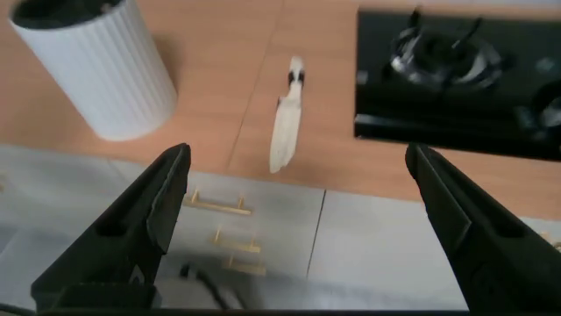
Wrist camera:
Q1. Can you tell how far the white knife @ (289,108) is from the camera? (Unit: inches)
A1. Somewhere near 19 in.

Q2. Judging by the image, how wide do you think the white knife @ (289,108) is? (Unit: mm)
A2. Approximately 40 mm.

